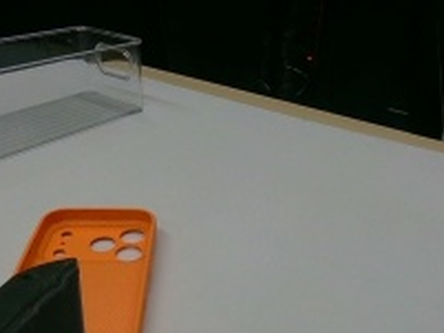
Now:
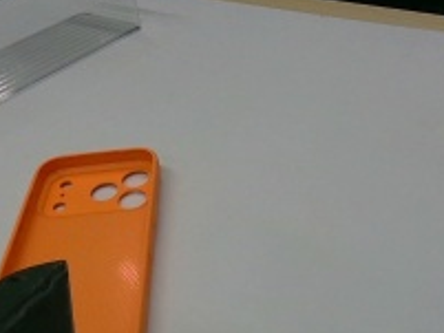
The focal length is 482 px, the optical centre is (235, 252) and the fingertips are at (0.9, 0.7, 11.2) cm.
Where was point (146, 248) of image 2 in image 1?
[140, 296]
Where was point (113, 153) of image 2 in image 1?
[114, 211]
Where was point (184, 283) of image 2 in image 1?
[174, 329]
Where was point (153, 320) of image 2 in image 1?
out of view
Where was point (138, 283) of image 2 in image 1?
[131, 325]
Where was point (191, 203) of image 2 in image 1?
[183, 262]
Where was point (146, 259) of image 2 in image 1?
[140, 305]
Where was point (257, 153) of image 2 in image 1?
[244, 225]
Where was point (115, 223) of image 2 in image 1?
[112, 272]
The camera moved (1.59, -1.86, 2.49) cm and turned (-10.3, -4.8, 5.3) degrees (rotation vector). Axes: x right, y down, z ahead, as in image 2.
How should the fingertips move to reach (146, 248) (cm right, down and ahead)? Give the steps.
Same point in image 1: (140, 296)
Lens distortion: small
With the camera's turn undone = (140, 296) rotated by (10.3, 4.8, -5.3) degrees = (182, 216)
Disparity in x = 182 - 146 = 36 px
Pixels from centre = 182 - 235 = -53 px
Depth = (focal length · move right - pixels from centre · move ahead) / disparity = (482 · 1.59 - (-53) · 2.49) / 36 = (766.38 - (-131.97)) / 36 = 898.35 / 36 = 25.0 cm
Right of the camera = (x - centre x) · depth / focal length = (146 - 235) · 25.0 / 482 = -4.6 cm
Down from the camera = (y - centre y) · depth / focal length = (248 - 252) · 25.0 / 482 = -0.2 cm
Offset = (right, down, depth) - fingertips = (-4.6, -0.2, 25.0) - (0.9, 0.7, 11.2) = (-5.5, -0.9, 13.8) cm
Between the fingers? no
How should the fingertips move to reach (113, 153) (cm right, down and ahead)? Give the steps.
Same point in image 1: (114, 211)
Lens distortion: small
With the camera's turn undone = (114, 211) rotated by (10.3, 4.8, -5.3) degrees = (146, 133)
Disparity in x = 146 - 113 = 33 px
Pixels from centre = 146 - 235 = -89 px
Depth = (focal length · move right - pixels from centre · move ahead) / disparity = (482 · 1.59 - (-89) · 2.49) / 33 = (766.38 - (-221.61)) / 33 = 987.99 / 33 = 29.9 cm
Right of the camera = (x - centre x) · depth / focal length = (113 - 235) · 29.9 / 482 = -7.6 cm
Down from the camera = (y - centre y) · depth / focal length = (153 - 252) · 29.9 / 482 = -6.1 cm
Offset = (right, down, depth) - fingertips = (-7.6, -6.1, 29.9) - (0.9, 0.7, 11.2) = (-8.5, -6.8, 18.7) cm
Between the fingers? no
